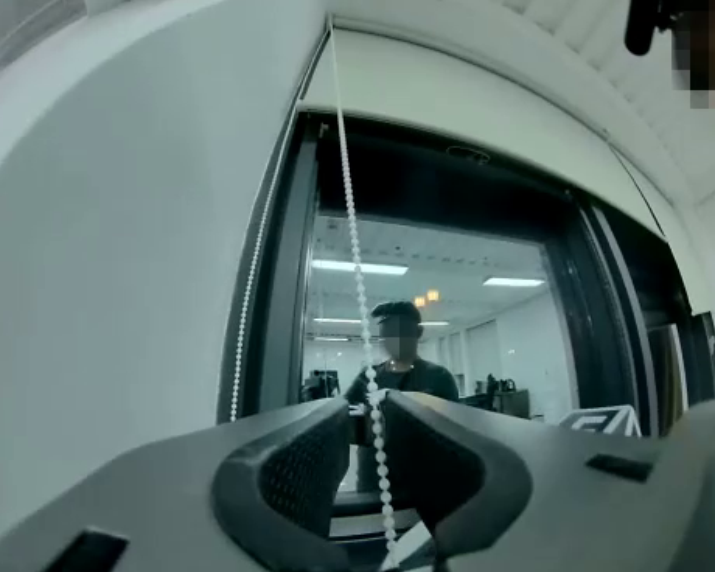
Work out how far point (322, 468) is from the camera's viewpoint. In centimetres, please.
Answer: 7.7 cm
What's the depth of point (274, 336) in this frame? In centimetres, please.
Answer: 27.9 cm
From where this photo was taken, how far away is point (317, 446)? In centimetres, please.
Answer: 7.5 cm
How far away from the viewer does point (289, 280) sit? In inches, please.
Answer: 12.2 in
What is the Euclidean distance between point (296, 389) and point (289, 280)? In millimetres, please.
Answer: 141 mm
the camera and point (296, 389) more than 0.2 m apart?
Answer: yes
